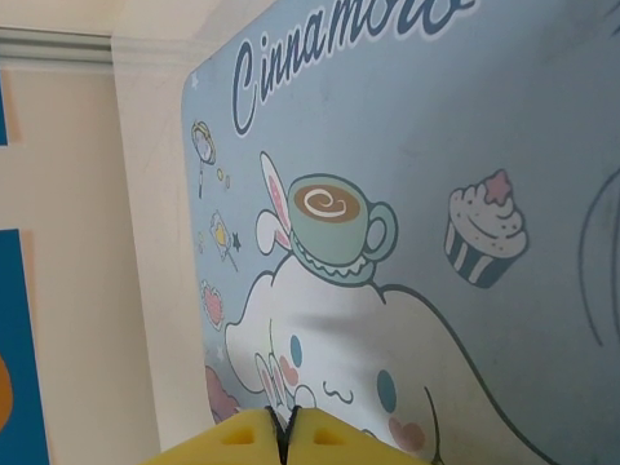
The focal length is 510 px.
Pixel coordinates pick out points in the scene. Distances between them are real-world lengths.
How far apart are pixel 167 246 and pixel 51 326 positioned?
25.9cm

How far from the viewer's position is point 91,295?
654 mm

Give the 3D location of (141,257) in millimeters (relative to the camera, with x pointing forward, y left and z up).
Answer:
(598, 203, -30)

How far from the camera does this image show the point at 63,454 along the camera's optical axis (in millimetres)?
618

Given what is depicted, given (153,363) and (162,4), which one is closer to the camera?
(162,4)

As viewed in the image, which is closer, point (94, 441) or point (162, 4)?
point (162, 4)

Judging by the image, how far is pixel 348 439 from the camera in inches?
3.06

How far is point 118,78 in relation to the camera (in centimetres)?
61.4

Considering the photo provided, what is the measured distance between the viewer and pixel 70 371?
0.63 meters

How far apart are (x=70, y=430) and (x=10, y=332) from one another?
148 mm

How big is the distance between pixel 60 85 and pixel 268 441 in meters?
0.71

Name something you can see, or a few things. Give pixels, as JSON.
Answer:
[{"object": "printed lid", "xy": [490, 141]}]

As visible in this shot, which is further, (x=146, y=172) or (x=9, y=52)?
(x=9, y=52)

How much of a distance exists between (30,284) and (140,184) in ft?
0.69

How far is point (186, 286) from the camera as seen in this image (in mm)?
450

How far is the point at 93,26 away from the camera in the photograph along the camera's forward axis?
2.097ft

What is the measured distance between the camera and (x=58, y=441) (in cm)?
61.6

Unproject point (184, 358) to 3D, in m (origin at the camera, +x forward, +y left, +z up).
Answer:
(0.477, 0.122, -0.122)
